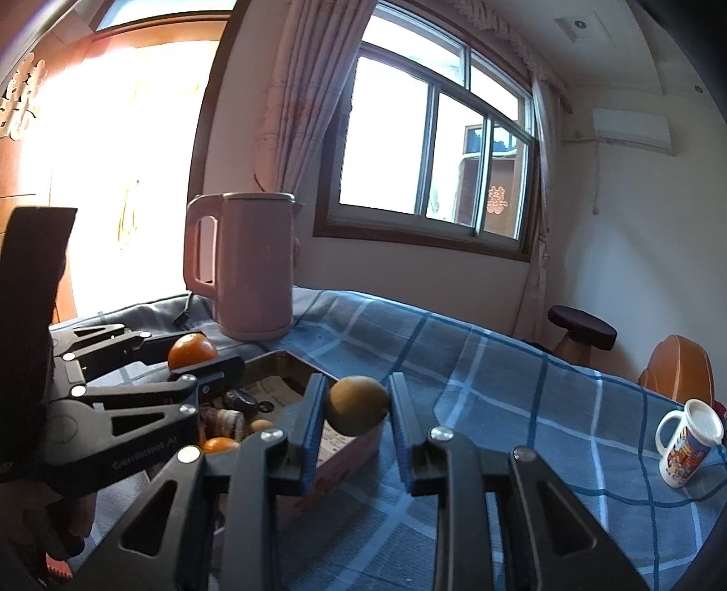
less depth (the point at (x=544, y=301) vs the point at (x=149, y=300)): The point at (x=149, y=300).
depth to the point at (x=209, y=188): 90.6 cm.
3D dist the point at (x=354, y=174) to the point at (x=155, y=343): 130.1 cm.
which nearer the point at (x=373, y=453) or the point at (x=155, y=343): The point at (x=155, y=343).
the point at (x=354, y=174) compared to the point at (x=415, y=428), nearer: The point at (x=415, y=428).
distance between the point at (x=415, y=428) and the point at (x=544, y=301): 253.7 cm.
